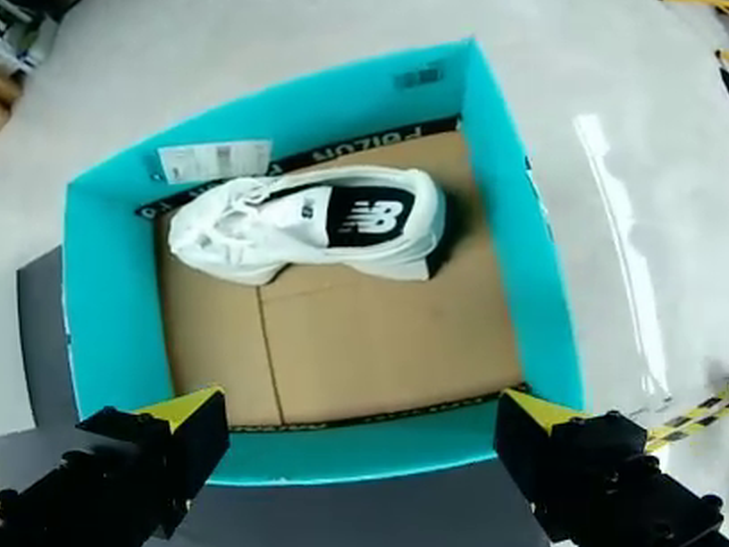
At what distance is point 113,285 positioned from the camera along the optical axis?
0.343 meters

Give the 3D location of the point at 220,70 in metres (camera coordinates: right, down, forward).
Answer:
(-0.630, -0.883, 1.399)

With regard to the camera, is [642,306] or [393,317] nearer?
[393,317]

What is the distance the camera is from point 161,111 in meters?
1.434

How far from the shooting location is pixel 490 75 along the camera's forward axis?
226 mm

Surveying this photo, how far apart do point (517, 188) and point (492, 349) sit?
16.9 cm

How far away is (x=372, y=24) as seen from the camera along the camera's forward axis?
1292 mm

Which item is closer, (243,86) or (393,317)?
(393,317)

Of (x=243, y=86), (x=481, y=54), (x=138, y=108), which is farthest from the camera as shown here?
(x=138, y=108)

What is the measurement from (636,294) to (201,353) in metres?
1.244

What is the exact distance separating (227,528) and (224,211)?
0.389 m

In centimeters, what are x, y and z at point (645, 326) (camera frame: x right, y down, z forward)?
(93.1, 18.2, 99.3)

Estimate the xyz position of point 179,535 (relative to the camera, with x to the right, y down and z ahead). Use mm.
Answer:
(-258, 370, 390)

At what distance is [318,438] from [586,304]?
104.0 centimetres

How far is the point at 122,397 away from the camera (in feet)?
1.034

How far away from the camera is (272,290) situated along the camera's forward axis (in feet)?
1.302

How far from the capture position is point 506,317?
0.348 meters

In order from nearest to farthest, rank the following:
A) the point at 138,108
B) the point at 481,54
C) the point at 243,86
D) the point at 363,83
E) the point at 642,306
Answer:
the point at 481,54 → the point at 363,83 → the point at 642,306 → the point at 243,86 → the point at 138,108

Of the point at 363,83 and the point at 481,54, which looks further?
the point at 363,83

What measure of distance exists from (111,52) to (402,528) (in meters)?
2.563

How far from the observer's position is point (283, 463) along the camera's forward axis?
0.834 feet

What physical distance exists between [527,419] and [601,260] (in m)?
1.200

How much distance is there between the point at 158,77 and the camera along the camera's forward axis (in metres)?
1.476
